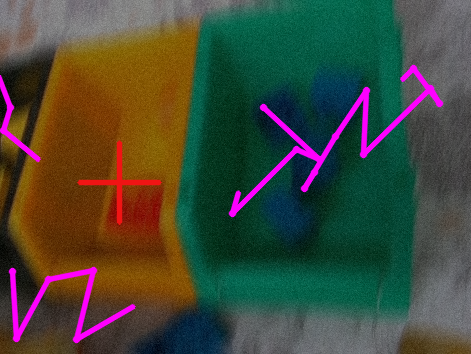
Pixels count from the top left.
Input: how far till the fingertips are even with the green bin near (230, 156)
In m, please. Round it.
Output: About 0.20 meters.
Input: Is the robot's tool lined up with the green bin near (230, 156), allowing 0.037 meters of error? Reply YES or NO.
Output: YES.
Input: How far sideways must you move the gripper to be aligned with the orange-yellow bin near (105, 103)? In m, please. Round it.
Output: 0.11 meters to the left, approximately.
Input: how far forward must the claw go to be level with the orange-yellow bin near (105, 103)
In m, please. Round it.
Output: 0.28 meters more.
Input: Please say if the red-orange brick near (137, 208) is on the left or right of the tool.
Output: That's left.
